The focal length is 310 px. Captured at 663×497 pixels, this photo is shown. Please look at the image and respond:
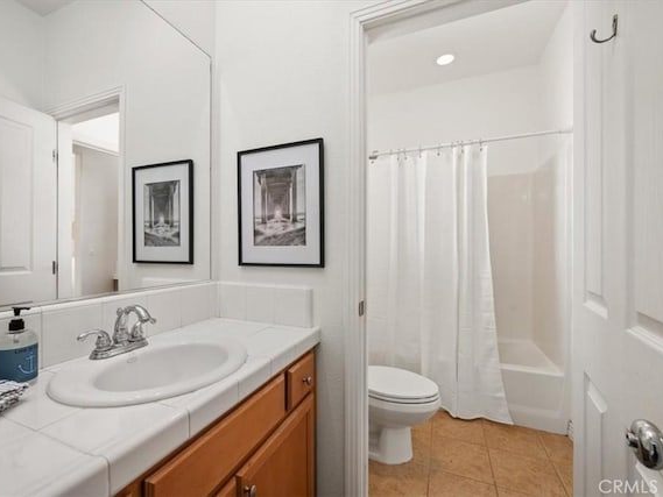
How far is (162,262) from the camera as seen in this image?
1.27m

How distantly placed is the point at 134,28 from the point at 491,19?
6.57ft

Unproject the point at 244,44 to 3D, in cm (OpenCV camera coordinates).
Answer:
(-40, -93, 139)

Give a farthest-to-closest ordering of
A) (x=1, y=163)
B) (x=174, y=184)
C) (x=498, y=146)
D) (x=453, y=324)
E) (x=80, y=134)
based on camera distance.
1. (x=498, y=146)
2. (x=453, y=324)
3. (x=174, y=184)
4. (x=80, y=134)
5. (x=1, y=163)

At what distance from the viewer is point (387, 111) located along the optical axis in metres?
2.90

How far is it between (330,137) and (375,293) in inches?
55.3

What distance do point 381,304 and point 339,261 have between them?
122cm

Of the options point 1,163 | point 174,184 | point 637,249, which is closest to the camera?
point 637,249

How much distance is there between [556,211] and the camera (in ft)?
7.03

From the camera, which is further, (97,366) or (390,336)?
(390,336)

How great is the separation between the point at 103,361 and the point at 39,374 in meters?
0.13

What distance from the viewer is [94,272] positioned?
1009mm

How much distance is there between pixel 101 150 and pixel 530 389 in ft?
8.38

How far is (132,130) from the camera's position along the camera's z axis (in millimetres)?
1130

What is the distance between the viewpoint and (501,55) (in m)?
2.34

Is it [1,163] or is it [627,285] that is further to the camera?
[1,163]

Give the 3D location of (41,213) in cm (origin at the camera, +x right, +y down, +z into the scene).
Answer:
(-83, -10, 85)

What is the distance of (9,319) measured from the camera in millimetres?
750

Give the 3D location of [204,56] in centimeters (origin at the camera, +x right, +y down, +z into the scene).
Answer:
(-58, -88, 140)

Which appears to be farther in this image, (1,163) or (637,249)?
(1,163)

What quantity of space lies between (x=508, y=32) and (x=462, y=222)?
1288 mm

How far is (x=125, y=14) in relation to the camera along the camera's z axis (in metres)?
1.11

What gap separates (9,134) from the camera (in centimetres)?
78
